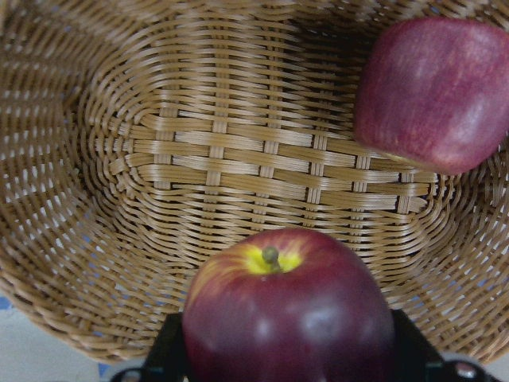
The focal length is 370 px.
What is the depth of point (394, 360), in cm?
13.0
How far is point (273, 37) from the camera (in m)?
0.225
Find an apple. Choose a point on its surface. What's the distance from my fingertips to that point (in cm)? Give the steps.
Where the fingertips would meet: pixel (283, 324), depth ≈ 16.0 cm
Apple: pixel (285, 306), depth ≈ 12.3 cm
Forward = object depth − fingertip depth = 12.3 − 16.0 = -3.7 cm
Right of the fingertips ≈ -0.2 cm
Down from the fingertips ≈ -1.9 cm
Straight-line distance = √(forward² + right² + down²) = √((-3.7)² + (-0.2)² + (-1.9)²) = 4.2 cm
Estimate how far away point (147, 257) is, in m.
0.255
